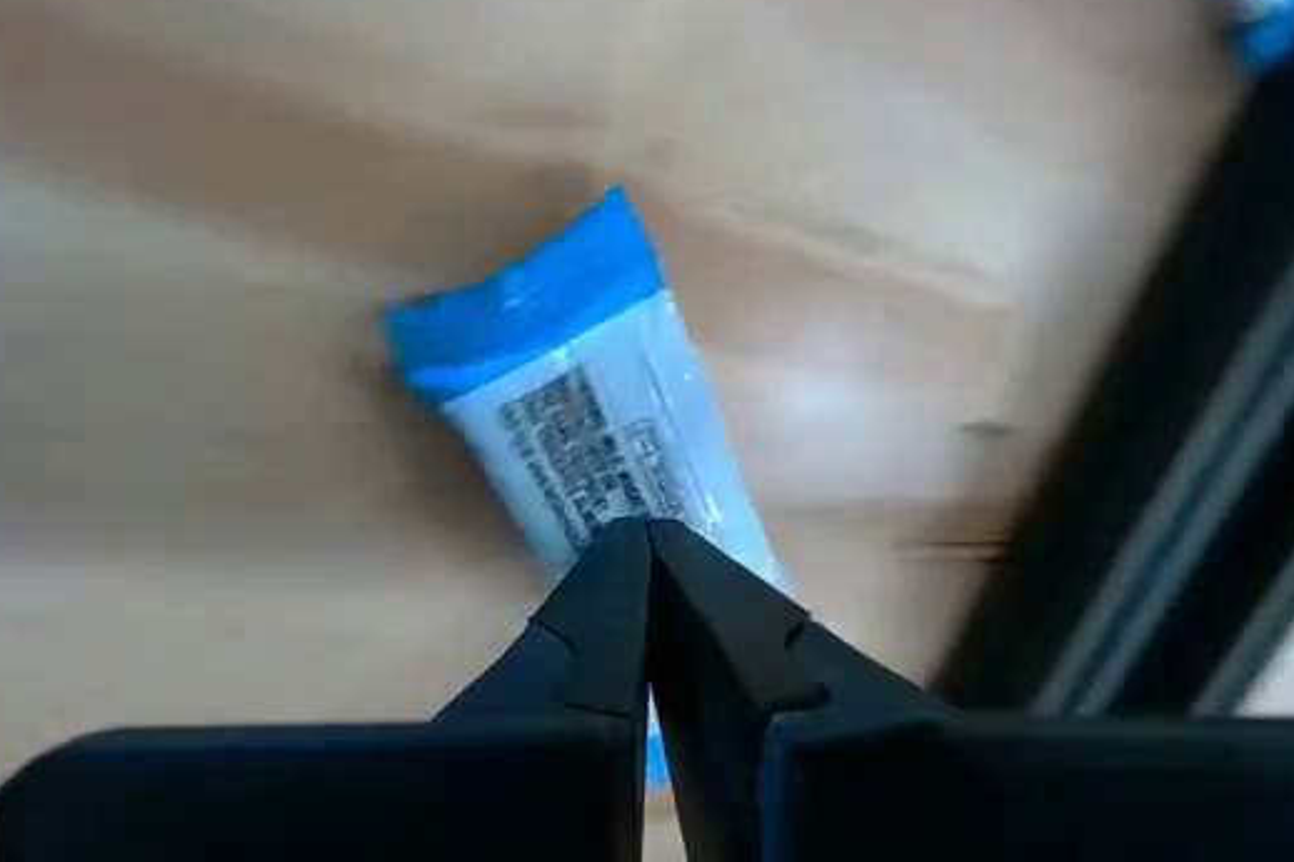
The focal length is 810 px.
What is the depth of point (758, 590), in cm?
8.2
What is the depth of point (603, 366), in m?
0.101
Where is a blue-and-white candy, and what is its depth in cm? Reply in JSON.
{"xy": [560, 408], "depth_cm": 10.2}
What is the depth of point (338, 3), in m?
0.083
